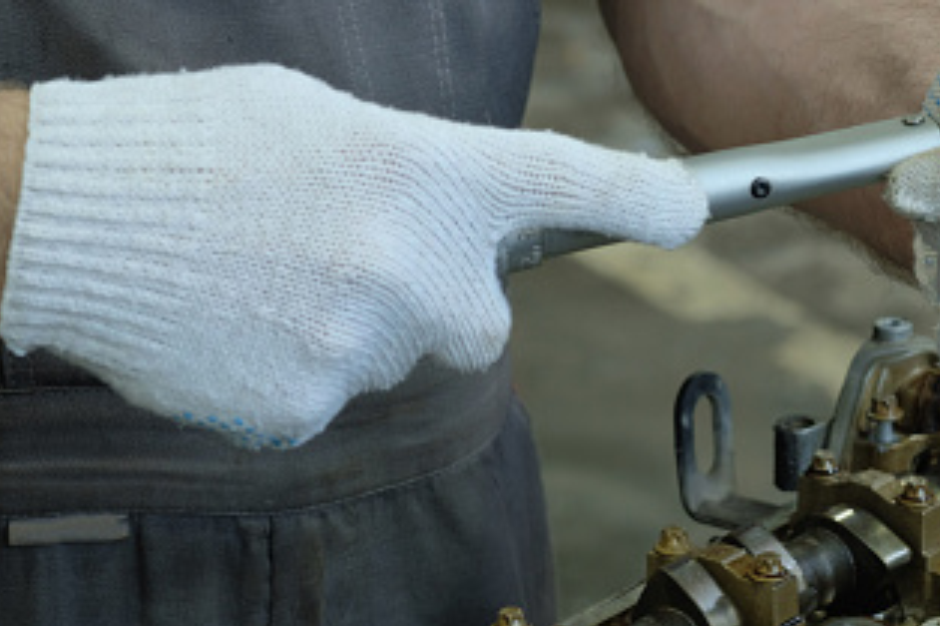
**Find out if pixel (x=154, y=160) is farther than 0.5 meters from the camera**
Yes.

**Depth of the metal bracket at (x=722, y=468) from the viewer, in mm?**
1152 millimeters.

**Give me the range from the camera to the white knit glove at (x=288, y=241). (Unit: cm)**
83.5 centimeters.

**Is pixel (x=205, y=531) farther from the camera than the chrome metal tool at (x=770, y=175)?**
Yes.

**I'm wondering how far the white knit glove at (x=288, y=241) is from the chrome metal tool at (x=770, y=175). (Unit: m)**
0.140 meters.

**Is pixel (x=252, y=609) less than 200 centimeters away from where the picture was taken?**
Yes.

